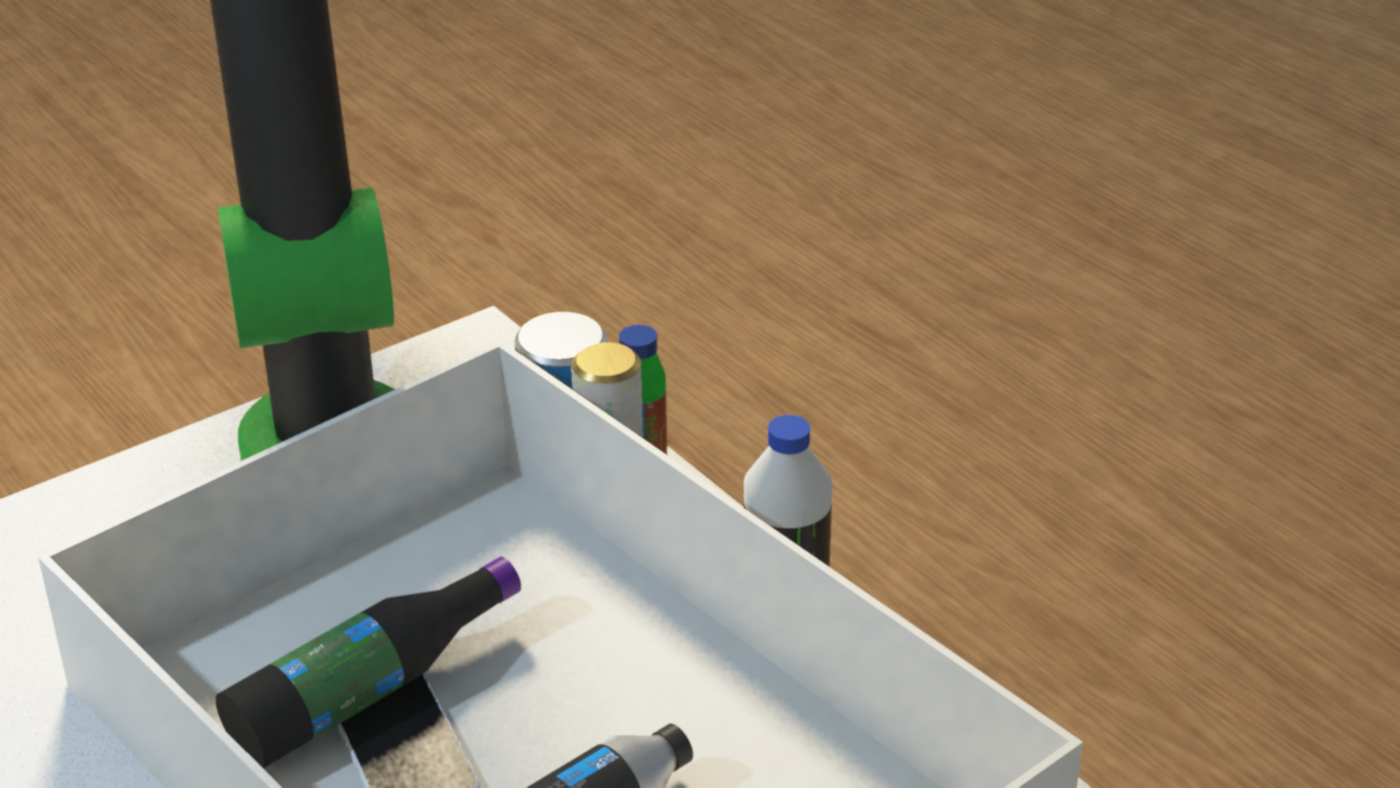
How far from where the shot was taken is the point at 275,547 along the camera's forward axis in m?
1.692

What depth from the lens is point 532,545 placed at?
1.742m

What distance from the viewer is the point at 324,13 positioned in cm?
165.2

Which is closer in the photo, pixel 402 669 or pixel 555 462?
pixel 402 669

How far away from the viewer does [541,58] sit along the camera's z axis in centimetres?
438.3

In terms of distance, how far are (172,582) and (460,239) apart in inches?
87.75

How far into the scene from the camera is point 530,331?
179.3 centimetres

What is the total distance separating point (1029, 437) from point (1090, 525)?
22.0 cm

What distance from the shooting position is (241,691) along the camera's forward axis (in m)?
1.517

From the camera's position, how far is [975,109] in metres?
4.197

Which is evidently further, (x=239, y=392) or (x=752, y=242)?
(x=752, y=242)

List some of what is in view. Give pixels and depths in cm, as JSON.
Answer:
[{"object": "bottle", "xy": [355, 663], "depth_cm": 154.5}]

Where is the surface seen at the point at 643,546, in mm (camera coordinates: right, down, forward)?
(-43, 116, 1708)

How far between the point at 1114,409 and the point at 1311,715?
688 millimetres

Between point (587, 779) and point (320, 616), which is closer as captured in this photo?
point (587, 779)

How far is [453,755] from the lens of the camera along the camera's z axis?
1543mm

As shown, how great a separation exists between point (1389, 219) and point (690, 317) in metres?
1.237

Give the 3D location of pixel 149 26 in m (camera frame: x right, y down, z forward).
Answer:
(-1.107, -0.739, 4.512)
